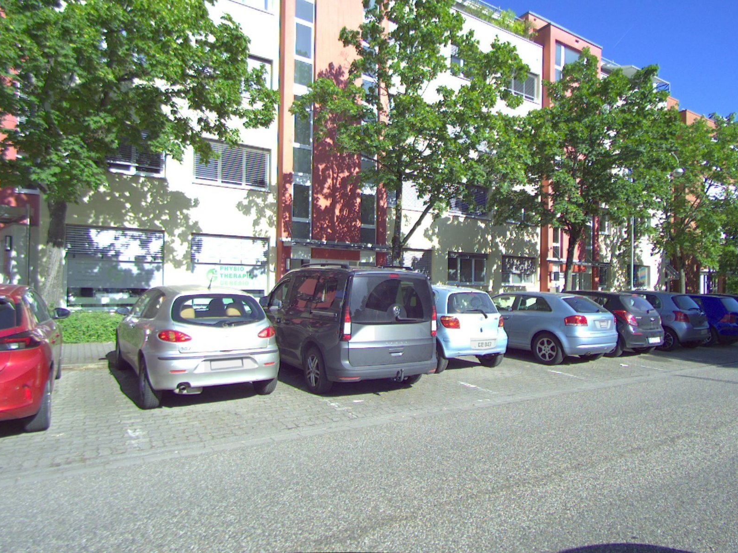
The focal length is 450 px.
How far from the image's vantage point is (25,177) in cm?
1025

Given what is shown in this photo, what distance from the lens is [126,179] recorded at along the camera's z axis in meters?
14.9

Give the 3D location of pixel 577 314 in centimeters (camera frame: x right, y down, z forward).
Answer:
(412, 73, 920)

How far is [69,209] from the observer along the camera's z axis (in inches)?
551

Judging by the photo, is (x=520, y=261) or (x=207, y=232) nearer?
(x=207, y=232)

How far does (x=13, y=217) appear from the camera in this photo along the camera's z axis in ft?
54.1

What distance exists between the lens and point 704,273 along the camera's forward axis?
36511 millimetres

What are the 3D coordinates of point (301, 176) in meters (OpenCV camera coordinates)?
(-2.71, -3.85, 18.18)

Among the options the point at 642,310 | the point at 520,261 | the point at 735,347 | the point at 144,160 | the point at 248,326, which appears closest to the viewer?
the point at 248,326

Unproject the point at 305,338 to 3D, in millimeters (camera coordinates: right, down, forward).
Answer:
(-961, 888, 6730)

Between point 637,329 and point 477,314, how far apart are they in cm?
494

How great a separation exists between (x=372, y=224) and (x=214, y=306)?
13730mm

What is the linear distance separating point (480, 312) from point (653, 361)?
14.2 feet

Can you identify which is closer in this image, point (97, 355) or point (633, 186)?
point (97, 355)

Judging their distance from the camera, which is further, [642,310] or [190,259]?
[190,259]

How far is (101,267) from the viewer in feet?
48.2

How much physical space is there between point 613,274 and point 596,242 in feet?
9.08

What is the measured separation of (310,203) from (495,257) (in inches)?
449

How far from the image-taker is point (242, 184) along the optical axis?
1708cm

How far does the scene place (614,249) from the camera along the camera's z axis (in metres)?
31.1

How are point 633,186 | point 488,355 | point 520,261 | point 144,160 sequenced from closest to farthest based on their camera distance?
point 488,355 → point 144,160 → point 633,186 → point 520,261

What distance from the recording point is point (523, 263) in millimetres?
26205

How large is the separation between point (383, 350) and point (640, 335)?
7.46 m
